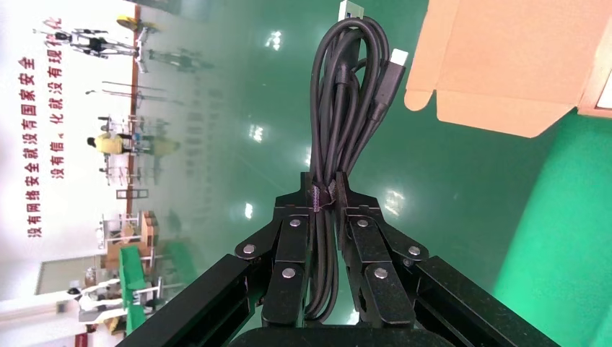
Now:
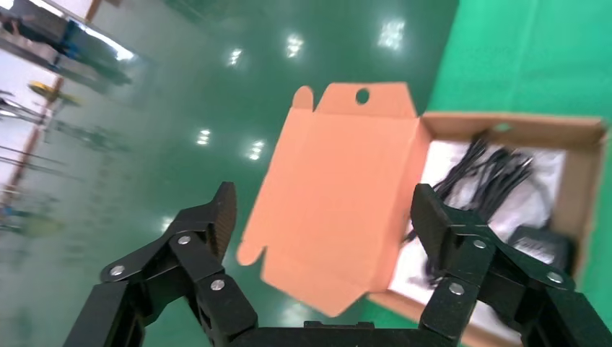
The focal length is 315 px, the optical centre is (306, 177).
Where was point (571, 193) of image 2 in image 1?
out of view
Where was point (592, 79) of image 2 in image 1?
out of view
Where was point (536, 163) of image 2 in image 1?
out of view
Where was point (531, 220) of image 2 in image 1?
out of view
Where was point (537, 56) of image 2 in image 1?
out of view
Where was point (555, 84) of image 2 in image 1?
out of view
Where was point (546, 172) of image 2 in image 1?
out of view
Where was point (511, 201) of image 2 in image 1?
out of view
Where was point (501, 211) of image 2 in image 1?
out of view
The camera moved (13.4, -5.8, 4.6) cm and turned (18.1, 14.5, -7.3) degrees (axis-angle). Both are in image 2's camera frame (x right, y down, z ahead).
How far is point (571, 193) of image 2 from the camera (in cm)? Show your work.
Match in image 1: out of view, so can't triangulate
Depth ≈ 30.7 cm
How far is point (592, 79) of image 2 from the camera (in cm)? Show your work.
Match in image 1: out of view, so can't triangulate
Depth ≈ 33.0 cm
